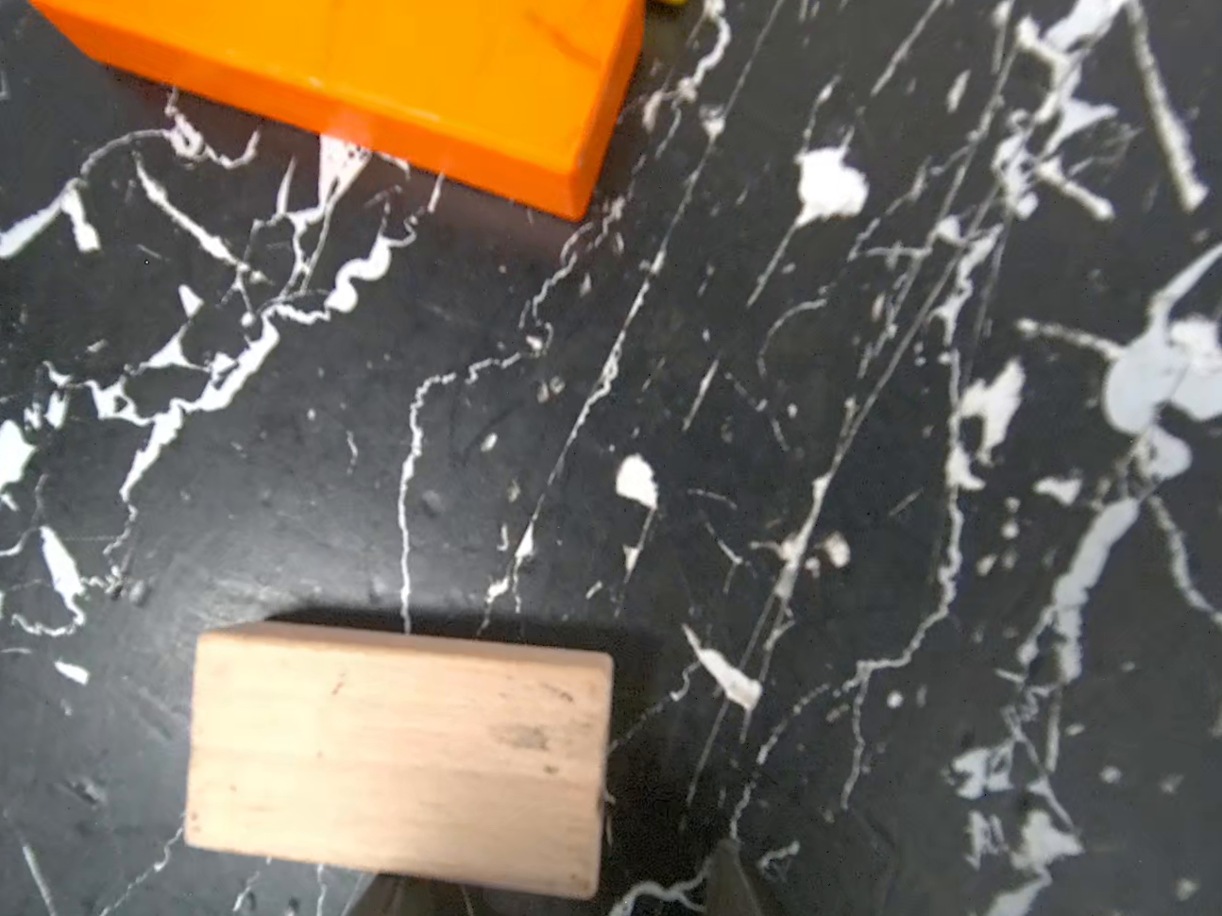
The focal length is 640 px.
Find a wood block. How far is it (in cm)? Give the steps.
Location: (385, 752)
Edges: (191, 738), (602, 776)
Apparent size = sqrt((602 - 191)^2 + (776 - 738)^2) = 413 px
Real size ≈ 5.3 cm
Distance = focal length * real size / apparent size = 640 * 5.3 / 413 = 8.2 cm
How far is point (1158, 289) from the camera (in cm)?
9.3
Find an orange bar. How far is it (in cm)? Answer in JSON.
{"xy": [461, 63], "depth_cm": 8.8}
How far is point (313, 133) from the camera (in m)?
0.105
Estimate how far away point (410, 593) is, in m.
0.102
